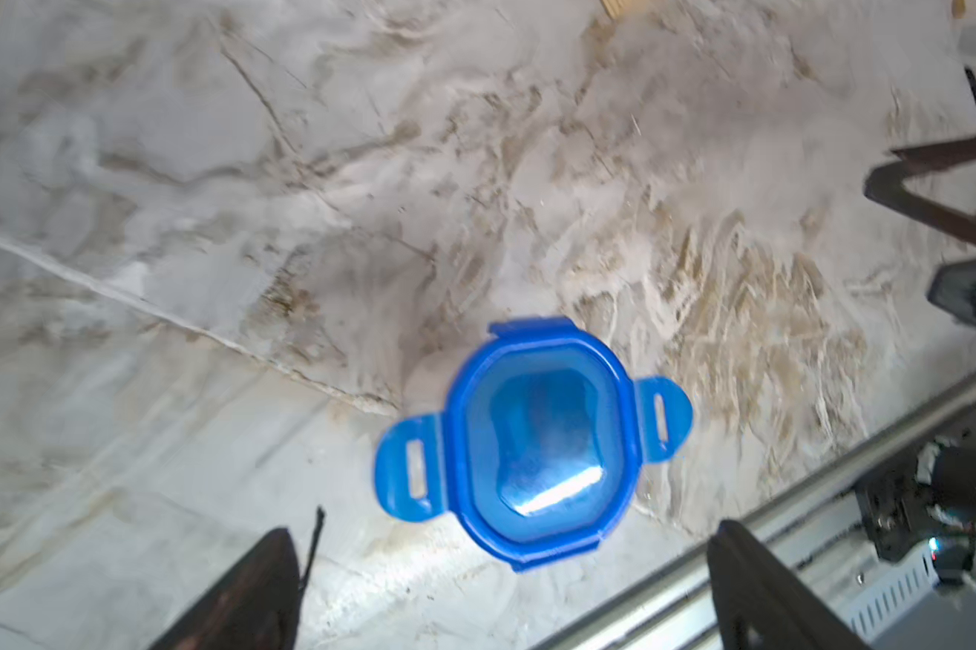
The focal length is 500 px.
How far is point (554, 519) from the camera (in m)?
0.190
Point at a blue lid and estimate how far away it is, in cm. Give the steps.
Location: (548, 429)
Opposite edges: (463, 525), (608, 348)
Apparent size = √((608 - 463)² + (525 - 348)²) = 229 px
True size ≈ 8.4 cm
Depth = focal length × true size / apparent size = 500 × 8.4 / 229 = 18.3 cm
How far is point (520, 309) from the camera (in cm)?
35.3
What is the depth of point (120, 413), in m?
0.265
